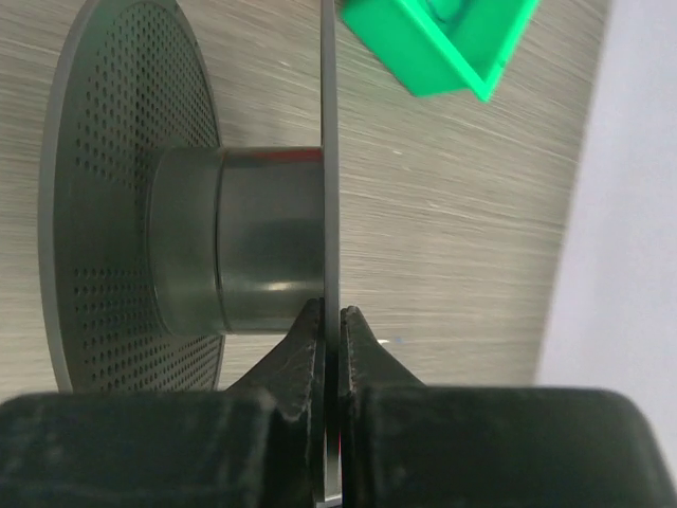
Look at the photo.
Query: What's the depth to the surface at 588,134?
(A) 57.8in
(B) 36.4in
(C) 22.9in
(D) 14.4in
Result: (C)
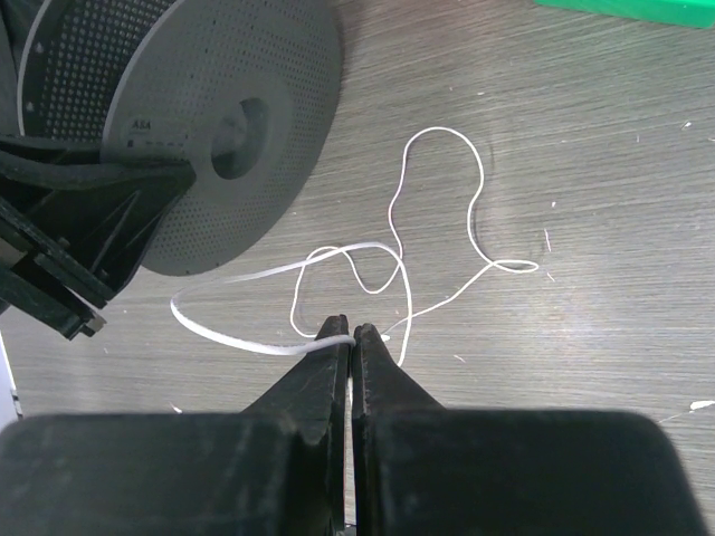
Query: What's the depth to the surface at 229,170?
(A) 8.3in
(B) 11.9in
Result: (B)
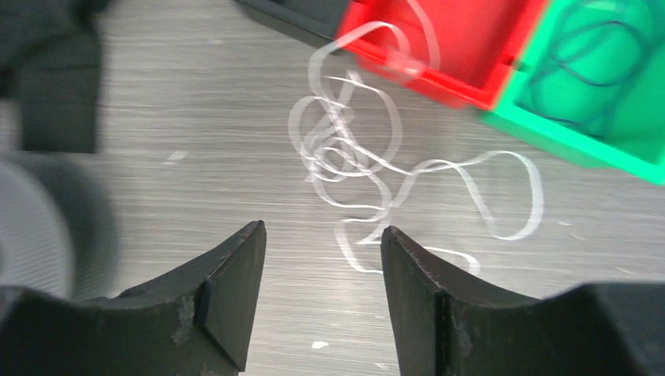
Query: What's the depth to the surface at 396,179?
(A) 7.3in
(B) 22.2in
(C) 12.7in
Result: (C)
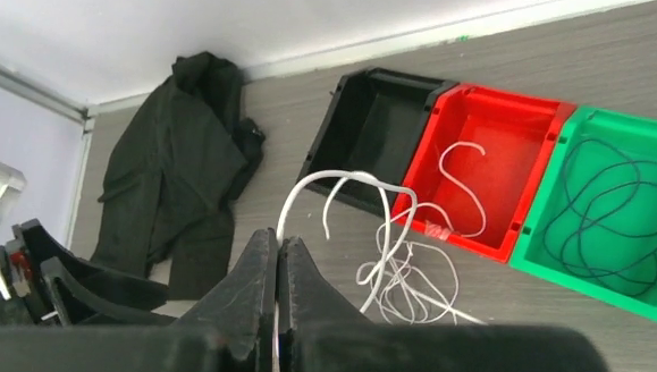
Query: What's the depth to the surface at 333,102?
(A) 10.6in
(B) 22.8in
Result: (B)
